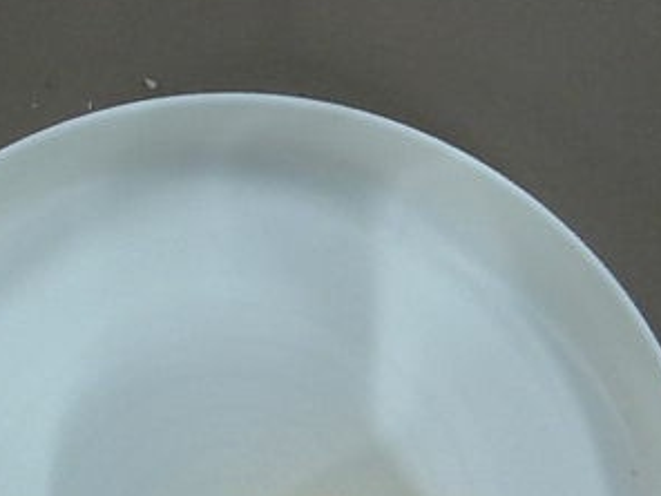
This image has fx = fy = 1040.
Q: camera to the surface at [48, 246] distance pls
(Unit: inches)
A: ~8.1 in.
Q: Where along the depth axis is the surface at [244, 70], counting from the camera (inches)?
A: ~8.5 in.
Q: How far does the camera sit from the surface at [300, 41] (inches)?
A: ~8.5 in.
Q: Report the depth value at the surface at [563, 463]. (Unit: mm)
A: ~218 mm.
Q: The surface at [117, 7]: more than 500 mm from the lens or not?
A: No.
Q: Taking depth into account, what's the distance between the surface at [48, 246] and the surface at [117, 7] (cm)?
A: ~5.2 cm.
